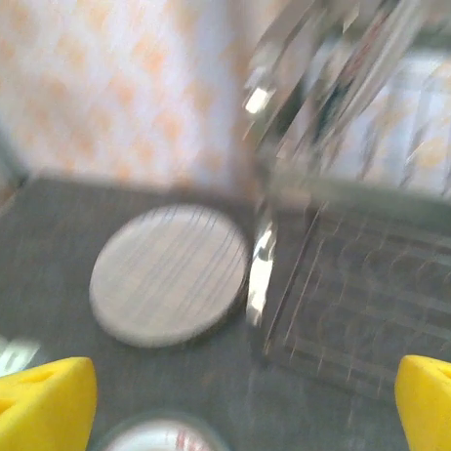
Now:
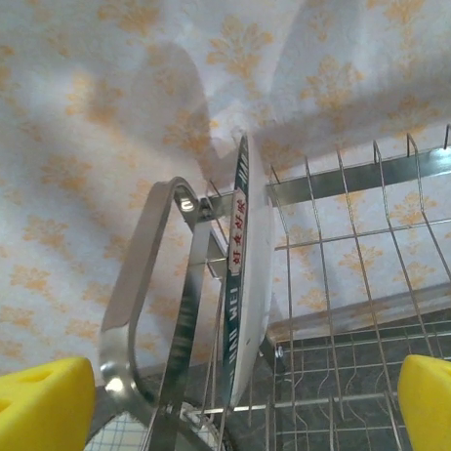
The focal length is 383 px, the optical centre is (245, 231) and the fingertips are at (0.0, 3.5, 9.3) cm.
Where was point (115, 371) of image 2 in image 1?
[263, 81]
